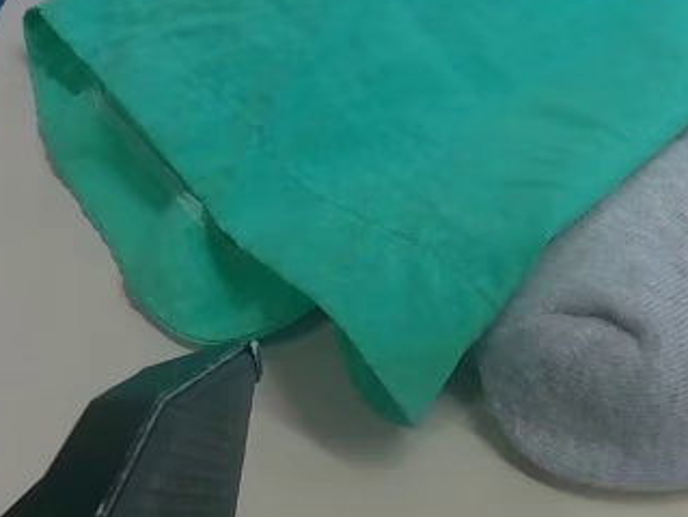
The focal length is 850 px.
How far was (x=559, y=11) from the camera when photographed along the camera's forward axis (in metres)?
0.24

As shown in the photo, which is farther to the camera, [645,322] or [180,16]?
[180,16]

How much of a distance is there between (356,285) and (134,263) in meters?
0.07

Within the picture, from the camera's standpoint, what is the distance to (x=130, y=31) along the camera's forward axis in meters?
0.25

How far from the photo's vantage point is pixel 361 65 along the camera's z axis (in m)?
0.23

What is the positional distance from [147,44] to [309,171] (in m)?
0.07

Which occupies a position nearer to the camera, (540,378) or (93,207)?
(540,378)

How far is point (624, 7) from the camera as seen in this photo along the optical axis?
239 mm

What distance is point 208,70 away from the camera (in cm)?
23.9

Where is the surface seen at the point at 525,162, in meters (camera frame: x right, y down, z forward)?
(0.041, -0.022, 0.192)

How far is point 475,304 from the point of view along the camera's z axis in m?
0.17

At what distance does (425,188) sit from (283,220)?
0.03m

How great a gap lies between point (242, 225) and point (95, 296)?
1.70 inches

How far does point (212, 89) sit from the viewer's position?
0.23m

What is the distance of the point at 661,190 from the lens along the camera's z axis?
0.597ft

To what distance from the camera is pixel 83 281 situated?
220 millimetres

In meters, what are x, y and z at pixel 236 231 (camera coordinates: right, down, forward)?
(-0.024, -0.006, 0.199)

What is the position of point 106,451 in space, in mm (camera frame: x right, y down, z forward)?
(-19, 15, 70)

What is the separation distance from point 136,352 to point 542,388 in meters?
0.09

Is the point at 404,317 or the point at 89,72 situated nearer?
the point at 404,317

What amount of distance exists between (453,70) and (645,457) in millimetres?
118
